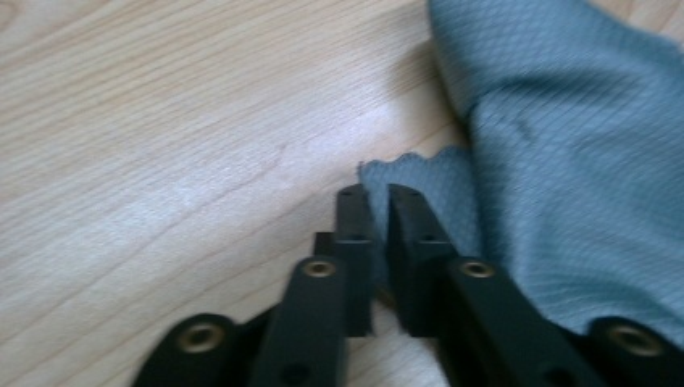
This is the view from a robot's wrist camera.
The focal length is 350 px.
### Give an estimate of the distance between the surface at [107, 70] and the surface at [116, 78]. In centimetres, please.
0.4 centimetres.

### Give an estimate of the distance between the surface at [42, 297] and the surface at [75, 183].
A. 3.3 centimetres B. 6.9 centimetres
A.

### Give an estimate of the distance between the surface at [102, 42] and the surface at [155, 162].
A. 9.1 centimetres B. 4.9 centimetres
B.

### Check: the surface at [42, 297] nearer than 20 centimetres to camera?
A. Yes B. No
A.

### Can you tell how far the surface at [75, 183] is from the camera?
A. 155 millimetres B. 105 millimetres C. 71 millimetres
B.

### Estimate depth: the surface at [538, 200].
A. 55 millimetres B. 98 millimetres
B.

